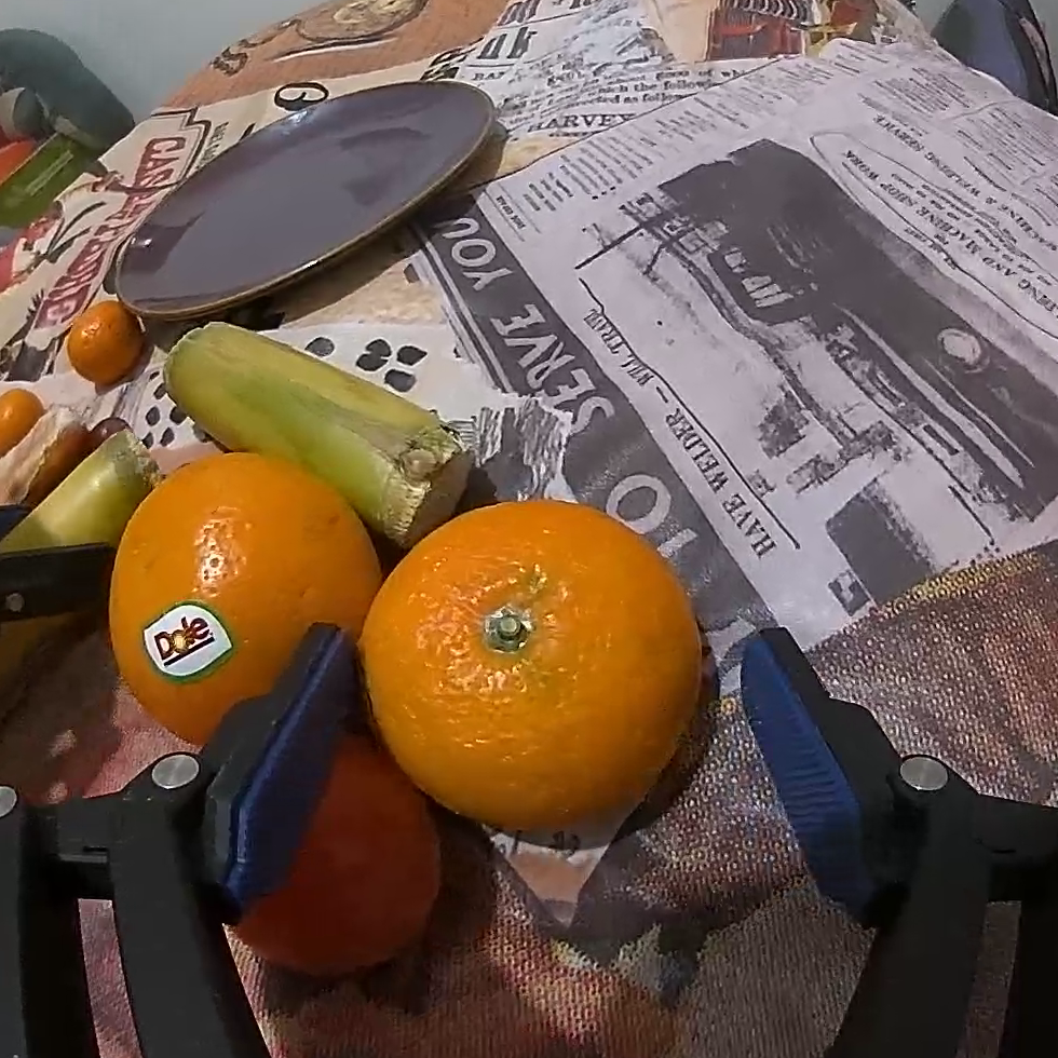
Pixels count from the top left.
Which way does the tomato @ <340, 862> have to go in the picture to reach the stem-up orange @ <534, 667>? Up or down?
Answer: up
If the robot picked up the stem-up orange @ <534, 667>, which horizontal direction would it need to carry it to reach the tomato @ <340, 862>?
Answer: left
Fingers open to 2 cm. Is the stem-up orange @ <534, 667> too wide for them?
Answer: Yes
